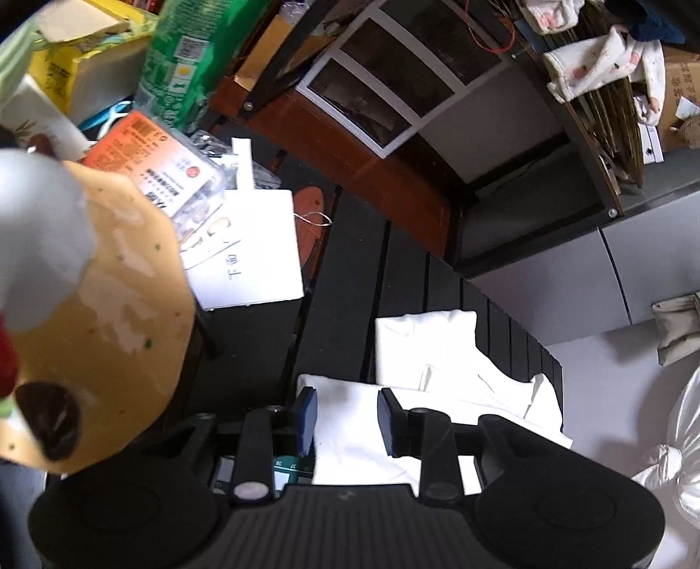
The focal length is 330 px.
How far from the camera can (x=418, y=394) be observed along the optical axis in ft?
0.807

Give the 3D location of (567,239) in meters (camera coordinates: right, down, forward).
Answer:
(0.663, -0.243, 0.794)

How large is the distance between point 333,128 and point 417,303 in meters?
1.033

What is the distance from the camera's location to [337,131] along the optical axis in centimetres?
105.9

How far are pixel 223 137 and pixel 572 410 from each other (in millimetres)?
1381

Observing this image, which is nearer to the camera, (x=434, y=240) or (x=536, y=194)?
(x=536, y=194)

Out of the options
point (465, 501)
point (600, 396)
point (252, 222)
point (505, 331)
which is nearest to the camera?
point (465, 501)

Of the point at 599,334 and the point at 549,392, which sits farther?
the point at 599,334

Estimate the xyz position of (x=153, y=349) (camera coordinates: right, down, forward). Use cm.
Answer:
(-5.9, 0.9, 8.6)

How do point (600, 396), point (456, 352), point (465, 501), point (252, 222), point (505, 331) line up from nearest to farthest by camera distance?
point (465, 501) → point (252, 222) → point (456, 352) → point (505, 331) → point (600, 396)

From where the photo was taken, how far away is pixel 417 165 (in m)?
1.298

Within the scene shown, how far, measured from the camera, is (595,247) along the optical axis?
757 mm

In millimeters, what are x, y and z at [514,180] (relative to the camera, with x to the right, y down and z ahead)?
(732, -613, 1191)

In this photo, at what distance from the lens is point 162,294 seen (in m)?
0.089

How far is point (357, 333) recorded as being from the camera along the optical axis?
0.795ft

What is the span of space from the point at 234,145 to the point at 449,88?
39.73 inches

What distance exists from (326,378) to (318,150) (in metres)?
0.981

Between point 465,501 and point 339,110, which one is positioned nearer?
point 465,501

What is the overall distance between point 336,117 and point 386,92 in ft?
0.716

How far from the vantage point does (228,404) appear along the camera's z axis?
0.561ft

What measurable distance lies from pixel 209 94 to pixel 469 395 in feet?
1.073

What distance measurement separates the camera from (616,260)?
744 mm

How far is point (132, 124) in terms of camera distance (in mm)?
124
